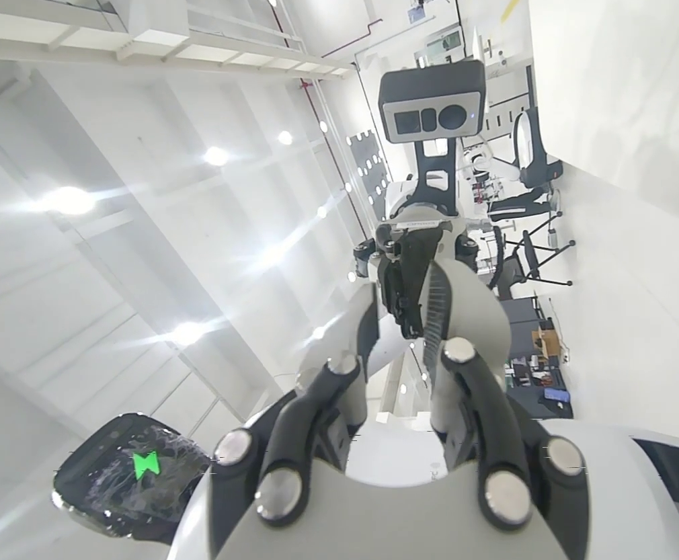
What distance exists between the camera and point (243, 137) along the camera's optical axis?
5.790m

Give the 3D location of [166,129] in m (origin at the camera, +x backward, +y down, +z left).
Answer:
(-4.762, -2.104, 2.325)

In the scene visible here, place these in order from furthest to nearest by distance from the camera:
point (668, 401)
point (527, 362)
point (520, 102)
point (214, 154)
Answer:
point (214, 154) > point (527, 362) > point (520, 102) > point (668, 401)

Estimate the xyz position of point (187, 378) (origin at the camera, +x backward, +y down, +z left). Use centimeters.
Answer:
(-408.0, 120.3, 177.9)

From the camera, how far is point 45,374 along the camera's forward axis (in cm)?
301.2

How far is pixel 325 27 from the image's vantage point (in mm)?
6490

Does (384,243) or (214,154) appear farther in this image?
(214,154)

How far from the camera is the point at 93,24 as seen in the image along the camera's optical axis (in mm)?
3357

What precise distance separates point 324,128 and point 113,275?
5.474 meters

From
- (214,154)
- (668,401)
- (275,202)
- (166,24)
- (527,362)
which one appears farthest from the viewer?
(275,202)

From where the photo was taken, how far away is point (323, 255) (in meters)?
6.909

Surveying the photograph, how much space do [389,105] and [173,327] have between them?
4414mm

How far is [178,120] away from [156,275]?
239.1cm

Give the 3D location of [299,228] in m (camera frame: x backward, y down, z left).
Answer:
(-6.410, -1.058, 0.734)

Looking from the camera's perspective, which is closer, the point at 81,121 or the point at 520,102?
the point at 520,102

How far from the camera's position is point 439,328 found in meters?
0.109

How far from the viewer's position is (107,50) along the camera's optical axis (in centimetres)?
391.9

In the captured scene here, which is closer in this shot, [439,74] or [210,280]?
[439,74]

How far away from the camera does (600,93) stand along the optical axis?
32.2cm

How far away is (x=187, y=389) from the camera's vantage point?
402.4cm

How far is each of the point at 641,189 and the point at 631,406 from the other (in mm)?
2613

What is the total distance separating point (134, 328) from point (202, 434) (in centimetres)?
151.9

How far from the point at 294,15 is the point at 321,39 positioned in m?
0.667
